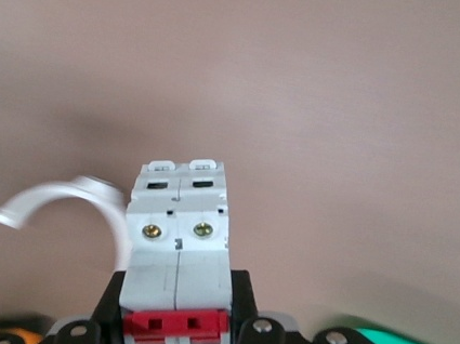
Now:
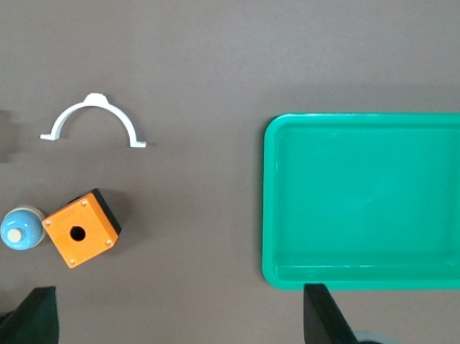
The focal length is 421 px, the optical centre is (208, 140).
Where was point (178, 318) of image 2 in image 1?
out of view
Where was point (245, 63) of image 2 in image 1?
[337, 224]
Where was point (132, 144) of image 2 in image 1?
hidden
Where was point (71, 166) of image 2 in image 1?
[17, 268]
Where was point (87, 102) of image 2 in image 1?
[78, 189]
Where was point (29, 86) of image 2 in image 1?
[2, 126]
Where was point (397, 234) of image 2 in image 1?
out of view
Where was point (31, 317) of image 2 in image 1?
on the gripper
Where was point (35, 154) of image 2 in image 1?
out of view
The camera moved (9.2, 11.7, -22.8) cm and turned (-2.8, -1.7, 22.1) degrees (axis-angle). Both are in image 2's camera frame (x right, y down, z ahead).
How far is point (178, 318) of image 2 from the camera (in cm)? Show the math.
In image 1: out of view, so can't triangulate
Estimated depth: about 65.7 cm
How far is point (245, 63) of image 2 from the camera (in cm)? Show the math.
In image 1: (337, 224)
Lens distortion: small
Corrected for the turn = (337, 224) rotated by (2.8, 1.7, -22.1) degrees = (368, 147)
Disparity in x = 368 - 245 = 123 px
Pixels from centre = 368 - 208 = 160 px
Depth = (focal length * move right - pixels from centre * move ahead) / disparity = (421 * 9.2 - 160 * (-22.8)) / 123 = (3873.2 - (-3648)) / 123 = 7521.2 / 123 = 61.1 cm
